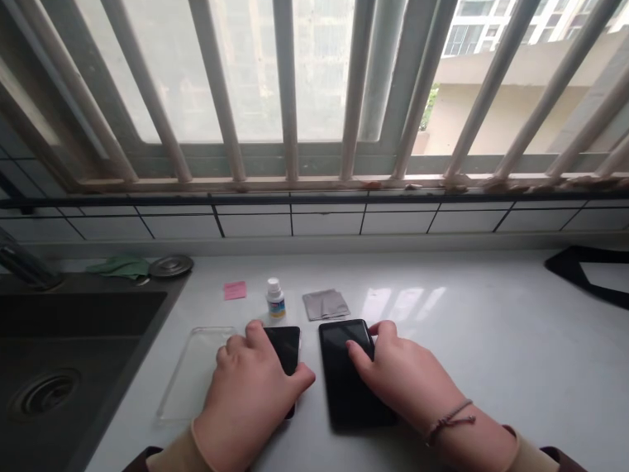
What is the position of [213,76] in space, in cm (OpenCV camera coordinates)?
(-14.3, -30.1, 37.0)

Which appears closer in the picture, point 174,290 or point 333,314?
point 333,314

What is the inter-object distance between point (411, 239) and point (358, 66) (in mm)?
427

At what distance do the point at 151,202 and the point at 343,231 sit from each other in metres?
0.39

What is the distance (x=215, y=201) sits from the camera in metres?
0.51

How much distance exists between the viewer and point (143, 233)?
1.852 feet

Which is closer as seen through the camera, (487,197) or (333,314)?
(333,314)

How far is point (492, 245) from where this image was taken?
0.61m

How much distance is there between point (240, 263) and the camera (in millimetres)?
576

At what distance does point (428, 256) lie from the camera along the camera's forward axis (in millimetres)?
598

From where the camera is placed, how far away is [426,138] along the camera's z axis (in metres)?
2.75

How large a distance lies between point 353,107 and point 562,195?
47.7 cm

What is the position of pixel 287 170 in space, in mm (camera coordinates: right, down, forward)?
(-51, -160, 487)

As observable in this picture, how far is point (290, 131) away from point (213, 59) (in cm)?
15.5

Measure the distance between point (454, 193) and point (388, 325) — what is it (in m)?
0.35

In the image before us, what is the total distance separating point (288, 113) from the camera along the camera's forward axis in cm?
40.5

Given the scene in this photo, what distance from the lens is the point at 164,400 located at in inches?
12.99

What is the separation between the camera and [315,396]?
1.115 feet

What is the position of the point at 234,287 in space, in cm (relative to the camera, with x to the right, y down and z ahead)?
(-15.5, 13.1, 50.3)

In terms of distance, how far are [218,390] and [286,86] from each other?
1.702ft
